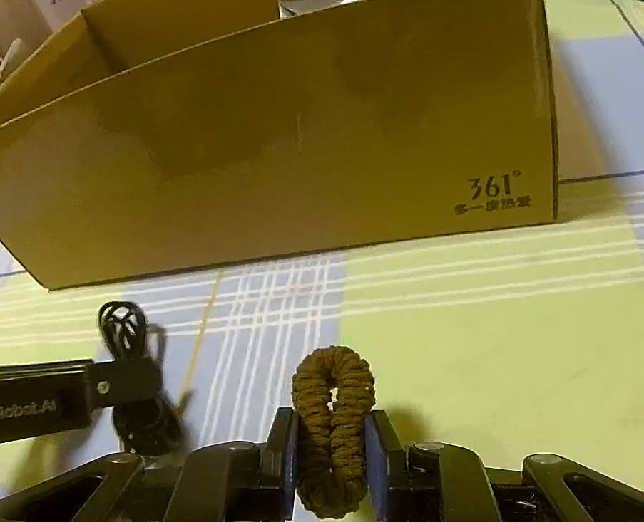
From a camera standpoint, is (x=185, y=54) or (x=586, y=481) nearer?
(x=586, y=481)

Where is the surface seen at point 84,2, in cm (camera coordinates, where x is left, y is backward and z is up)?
(24.0, -45.9, 26.6)

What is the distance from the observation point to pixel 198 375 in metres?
0.253

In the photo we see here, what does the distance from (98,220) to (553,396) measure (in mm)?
248

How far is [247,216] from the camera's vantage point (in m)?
0.269

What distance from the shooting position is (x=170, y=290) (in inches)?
11.98

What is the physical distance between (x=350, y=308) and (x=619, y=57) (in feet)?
0.938

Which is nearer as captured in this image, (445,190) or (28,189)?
(445,190)

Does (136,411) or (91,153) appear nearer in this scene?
(136,411)

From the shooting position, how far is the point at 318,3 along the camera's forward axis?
1.067ft

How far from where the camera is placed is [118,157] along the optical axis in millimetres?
246

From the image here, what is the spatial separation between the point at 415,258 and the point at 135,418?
0.152m

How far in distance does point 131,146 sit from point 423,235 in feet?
0.492

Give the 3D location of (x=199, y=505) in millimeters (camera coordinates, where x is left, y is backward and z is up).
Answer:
(18, -72, -36)

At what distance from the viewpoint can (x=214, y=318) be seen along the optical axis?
0.276 metres

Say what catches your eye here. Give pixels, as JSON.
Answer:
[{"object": "brown braided hair tie", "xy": [332, 430]}]

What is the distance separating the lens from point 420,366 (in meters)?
0.219

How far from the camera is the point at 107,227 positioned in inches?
11.31
